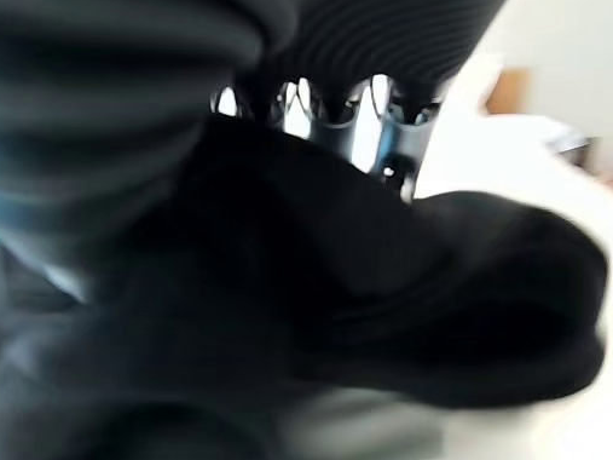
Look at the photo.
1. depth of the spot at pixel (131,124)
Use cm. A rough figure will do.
approx. 6 centimetres
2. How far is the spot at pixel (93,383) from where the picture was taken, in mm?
approx. 77 millimetres
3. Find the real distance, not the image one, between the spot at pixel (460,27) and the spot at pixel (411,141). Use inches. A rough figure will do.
approx. 2 inches
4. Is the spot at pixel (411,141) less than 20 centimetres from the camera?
yes
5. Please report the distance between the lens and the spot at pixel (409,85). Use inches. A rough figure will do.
approx. 4 inches
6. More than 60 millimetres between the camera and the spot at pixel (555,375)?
yes
